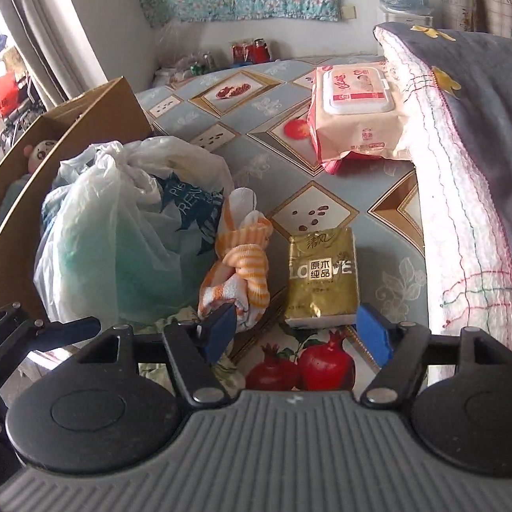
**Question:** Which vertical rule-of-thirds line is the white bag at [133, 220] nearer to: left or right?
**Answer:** left

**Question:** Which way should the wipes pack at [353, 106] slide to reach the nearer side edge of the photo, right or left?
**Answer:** right

